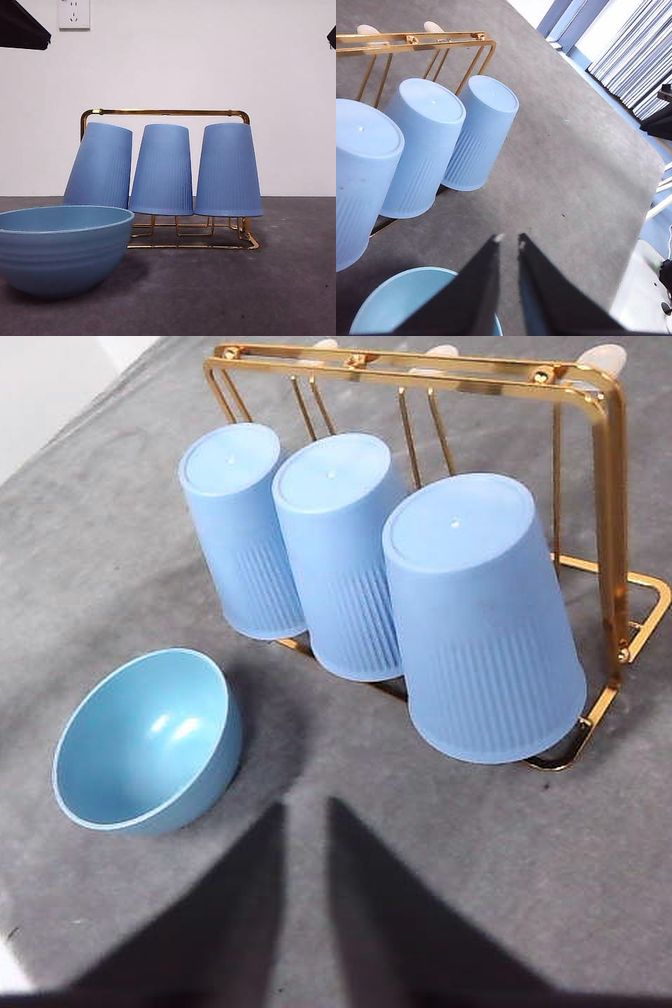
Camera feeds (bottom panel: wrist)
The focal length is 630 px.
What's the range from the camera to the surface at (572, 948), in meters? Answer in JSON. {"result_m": 0.276}
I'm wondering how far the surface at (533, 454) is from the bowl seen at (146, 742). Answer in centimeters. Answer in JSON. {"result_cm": 33.6}
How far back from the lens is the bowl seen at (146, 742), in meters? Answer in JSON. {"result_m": 0.416}
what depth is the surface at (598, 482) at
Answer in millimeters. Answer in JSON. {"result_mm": 239}
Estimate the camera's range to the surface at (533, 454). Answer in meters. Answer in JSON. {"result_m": 0.455}
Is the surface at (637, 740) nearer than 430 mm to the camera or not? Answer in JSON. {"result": true}
